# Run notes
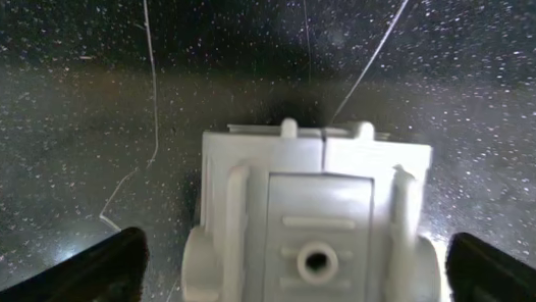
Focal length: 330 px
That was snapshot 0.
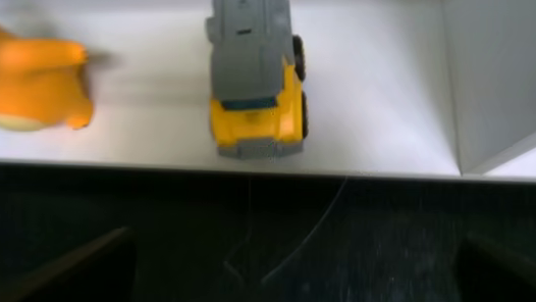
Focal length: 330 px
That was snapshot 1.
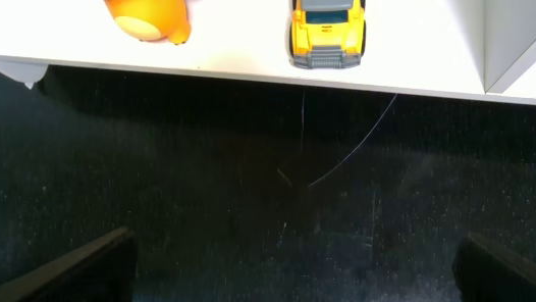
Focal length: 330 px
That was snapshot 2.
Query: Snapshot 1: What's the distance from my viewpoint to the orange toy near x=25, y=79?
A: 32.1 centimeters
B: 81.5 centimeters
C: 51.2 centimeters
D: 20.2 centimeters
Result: D
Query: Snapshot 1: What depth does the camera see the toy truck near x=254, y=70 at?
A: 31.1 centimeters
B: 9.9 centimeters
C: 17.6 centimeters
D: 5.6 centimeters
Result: C
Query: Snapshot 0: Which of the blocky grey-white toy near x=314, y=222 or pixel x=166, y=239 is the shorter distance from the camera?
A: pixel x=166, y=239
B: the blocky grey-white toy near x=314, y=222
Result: B
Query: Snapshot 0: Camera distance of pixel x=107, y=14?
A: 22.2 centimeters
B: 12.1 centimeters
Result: B
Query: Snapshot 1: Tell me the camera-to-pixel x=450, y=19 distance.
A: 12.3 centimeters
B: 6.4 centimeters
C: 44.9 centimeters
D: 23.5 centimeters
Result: D
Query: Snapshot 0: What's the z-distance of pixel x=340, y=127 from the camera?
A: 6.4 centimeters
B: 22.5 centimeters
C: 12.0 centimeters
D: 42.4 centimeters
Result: C
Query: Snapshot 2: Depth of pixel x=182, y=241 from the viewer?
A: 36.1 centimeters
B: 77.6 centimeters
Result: A
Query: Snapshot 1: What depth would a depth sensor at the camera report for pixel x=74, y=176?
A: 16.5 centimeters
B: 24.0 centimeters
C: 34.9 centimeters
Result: C
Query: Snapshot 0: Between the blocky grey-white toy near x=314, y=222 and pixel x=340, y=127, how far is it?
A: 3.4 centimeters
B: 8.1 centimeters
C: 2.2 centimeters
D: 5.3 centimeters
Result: D
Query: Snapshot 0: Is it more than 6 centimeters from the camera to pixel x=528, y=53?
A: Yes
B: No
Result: A
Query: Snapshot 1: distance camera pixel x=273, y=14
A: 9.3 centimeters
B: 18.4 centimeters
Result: B
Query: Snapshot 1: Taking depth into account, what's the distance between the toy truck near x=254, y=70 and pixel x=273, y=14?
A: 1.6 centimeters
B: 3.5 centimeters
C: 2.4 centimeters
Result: B
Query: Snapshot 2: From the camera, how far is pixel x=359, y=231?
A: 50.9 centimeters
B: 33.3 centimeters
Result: B
